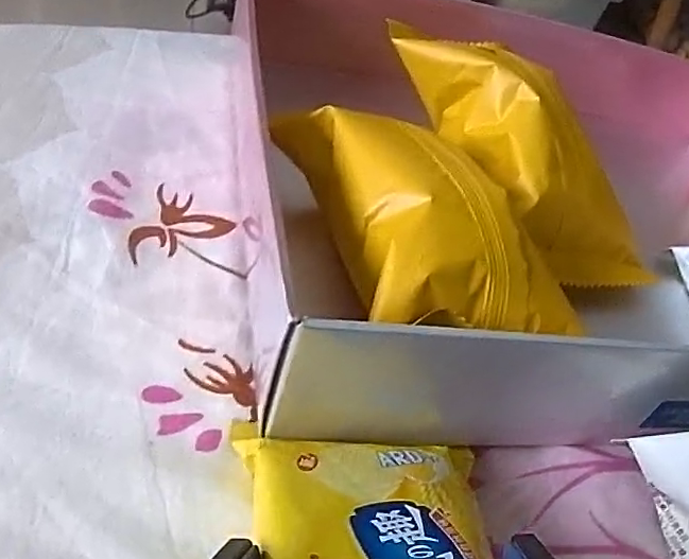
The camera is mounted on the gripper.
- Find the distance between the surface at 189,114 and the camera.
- Its depth is about 11.9 inches.
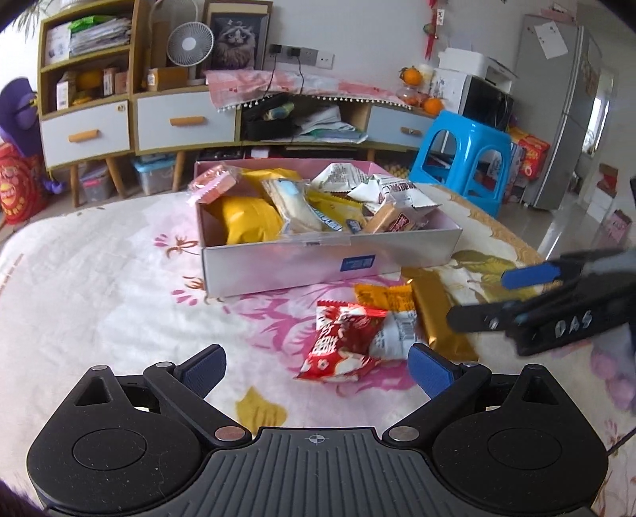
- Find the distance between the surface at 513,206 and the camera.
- Its depth is about 65.3 inches.
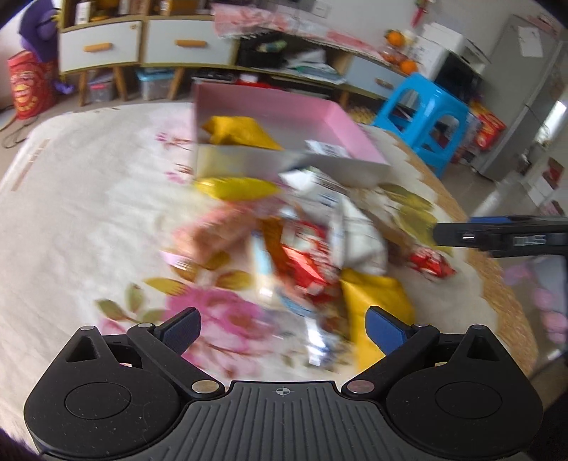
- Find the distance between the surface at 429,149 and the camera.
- Its depth is about 49.3 inches.
